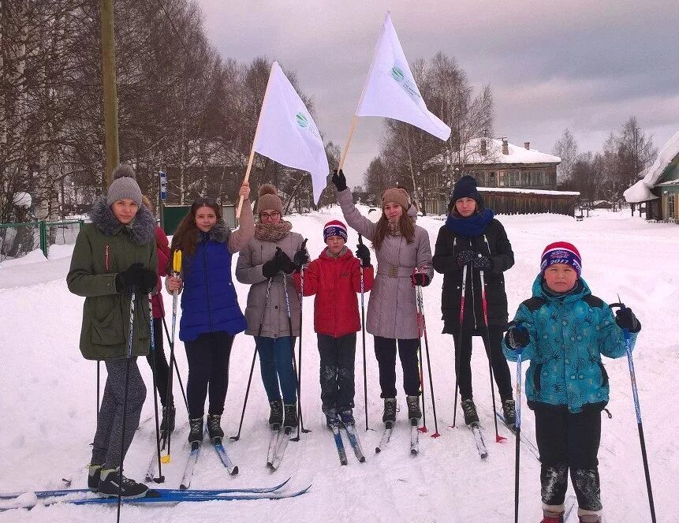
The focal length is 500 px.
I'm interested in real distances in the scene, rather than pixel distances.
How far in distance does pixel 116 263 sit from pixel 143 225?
33 cm

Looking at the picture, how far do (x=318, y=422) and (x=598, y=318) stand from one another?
2.84 m

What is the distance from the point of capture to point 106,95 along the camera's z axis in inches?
332

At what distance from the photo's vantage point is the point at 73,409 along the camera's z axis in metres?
4.89

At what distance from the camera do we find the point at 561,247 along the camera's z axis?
9.52 feet

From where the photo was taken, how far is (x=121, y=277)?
10.9 feet

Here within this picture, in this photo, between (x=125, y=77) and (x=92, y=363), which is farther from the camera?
(x=125, y=77)

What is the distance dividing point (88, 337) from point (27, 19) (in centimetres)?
1188

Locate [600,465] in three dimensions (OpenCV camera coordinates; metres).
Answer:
(1.91, 1.49, 3.63)

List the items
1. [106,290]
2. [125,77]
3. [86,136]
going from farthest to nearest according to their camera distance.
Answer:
1. [125,77]
2. [86,136]
3. [106,290]

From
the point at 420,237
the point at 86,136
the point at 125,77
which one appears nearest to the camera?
the point at 420,237

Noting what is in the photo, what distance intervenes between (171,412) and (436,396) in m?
2.72

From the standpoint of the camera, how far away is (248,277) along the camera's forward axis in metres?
4.46

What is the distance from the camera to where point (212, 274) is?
4199 millimetres

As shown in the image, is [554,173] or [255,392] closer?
[255,392]

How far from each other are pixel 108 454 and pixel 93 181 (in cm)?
1424

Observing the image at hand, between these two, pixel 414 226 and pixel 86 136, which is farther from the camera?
pixel 86 136

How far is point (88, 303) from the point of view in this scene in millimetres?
3426

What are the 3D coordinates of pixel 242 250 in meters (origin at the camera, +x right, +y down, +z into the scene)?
(-0.89, -0.10, 4.54)

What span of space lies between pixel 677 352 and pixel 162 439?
604 cm

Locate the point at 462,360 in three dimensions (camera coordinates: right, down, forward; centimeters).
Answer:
(112, 90, 451)

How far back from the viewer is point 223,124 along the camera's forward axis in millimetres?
30266

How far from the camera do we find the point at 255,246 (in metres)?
4.57
